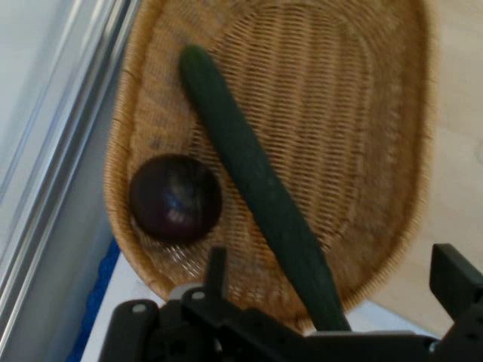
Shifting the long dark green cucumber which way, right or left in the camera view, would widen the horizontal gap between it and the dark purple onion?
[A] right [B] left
[A]
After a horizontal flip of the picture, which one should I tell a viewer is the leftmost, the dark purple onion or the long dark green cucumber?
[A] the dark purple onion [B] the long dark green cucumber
[B]
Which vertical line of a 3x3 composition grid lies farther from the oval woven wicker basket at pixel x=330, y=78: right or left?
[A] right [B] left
[B]
